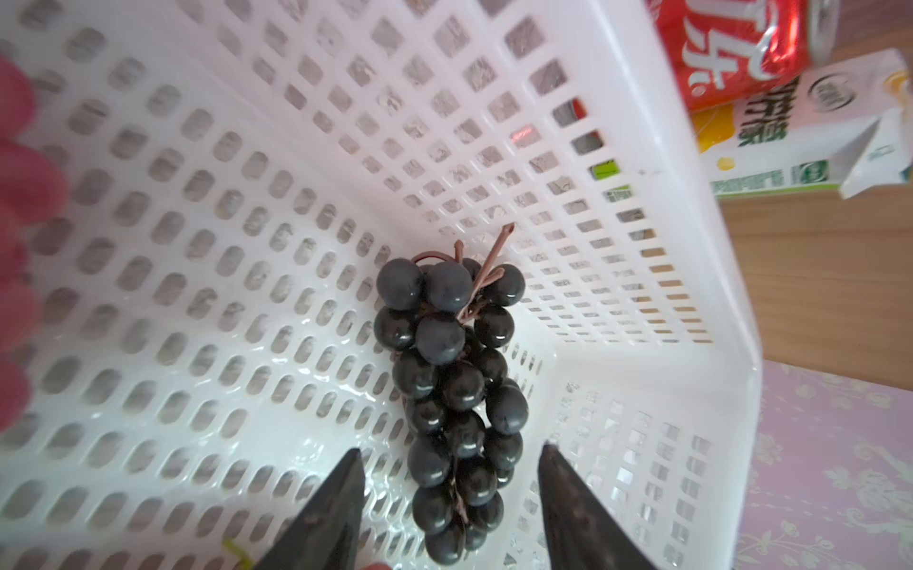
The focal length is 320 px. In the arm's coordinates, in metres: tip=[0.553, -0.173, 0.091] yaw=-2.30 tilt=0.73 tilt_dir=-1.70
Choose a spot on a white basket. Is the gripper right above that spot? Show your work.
White basket: at (691, 246)
Where the gripper would land: (369, 387)
Gap right in the picture ≈ 0.071 m
Gap up in the picture ≈ 0.060 m
Picture right, in the arm's axes = (cos(yaw), sin(yaw)) = (cos(-2.30), sin(-2.30)) = (-0.666, -0.746)
Picture up, in the arm's axes = (-sin(yaw), cos(yaw)) = (0.746, -0.666)
Move = gap right * picture right + gap up * picture up = 0.071 * (-0.666, -0.746) + 0.060 * (0.746, -0.666) = (-0.003, -0.093) m
Goal = tip + move = (0.553, -0.173) + (-0.003, -0.093) = (0.550, -0.266) m
Distance to move = sqrt((-0.003)^2 + (-0.093)^2) = 0.093 m
Lined up (within 0.02 m)? 0.093 >= 0.02, so no
